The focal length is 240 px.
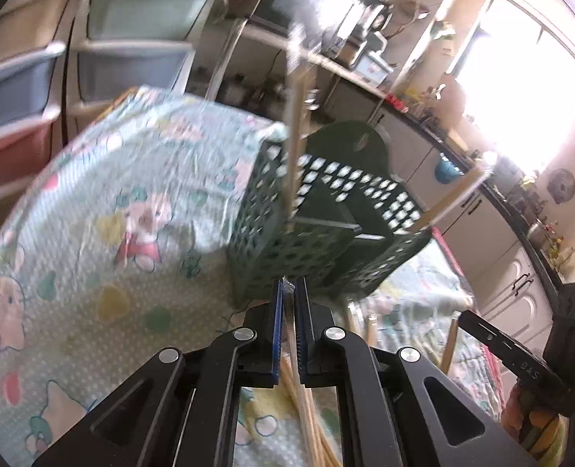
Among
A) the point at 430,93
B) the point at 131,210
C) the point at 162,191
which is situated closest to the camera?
the point at 131,210

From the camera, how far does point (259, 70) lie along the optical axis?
0.98m

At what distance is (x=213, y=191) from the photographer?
0.29 m

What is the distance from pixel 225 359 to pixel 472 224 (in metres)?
1.62

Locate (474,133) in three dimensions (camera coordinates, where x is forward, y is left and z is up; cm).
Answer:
(135.6, -150.5, 79.8)

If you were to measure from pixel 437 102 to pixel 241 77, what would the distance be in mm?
1538

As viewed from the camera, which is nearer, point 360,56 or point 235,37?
point 235,37

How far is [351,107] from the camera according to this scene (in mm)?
1439

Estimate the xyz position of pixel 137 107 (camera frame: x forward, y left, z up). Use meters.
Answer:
(0.338, 0.280, 0.236)

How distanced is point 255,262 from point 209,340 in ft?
0.24

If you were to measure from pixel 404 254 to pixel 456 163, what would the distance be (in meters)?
1.32

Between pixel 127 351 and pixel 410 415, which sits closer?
pixel 410 415

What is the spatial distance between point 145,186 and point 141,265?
11.1 cm

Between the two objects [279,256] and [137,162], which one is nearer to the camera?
[279,256]

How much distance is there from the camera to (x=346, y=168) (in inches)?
8.41

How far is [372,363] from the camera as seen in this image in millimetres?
63

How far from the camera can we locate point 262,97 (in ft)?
2.84

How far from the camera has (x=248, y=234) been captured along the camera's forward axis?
184mm

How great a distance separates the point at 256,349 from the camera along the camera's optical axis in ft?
0.25

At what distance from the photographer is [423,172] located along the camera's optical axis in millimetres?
1296

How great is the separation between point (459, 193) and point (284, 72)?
123.9 cm

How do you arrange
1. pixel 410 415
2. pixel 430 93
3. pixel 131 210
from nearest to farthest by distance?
1. pixel 410 415
2. pixel 131 210
3. pixel 430 93

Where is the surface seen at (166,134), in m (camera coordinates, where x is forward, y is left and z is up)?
(0.332, 0.197, 0.162)
